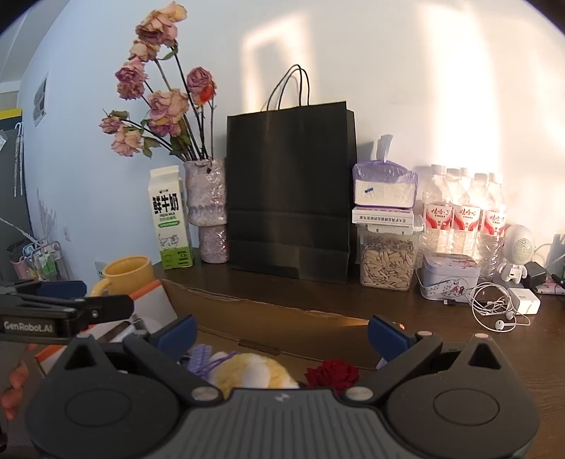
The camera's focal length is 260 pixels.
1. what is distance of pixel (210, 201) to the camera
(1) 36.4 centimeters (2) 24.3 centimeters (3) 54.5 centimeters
(3) 54.5 centimeters
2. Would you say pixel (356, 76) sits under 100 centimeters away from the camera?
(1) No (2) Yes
(2) Yes
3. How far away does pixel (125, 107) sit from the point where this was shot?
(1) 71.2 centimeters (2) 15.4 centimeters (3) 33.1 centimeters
(1) 71.2 centimeters
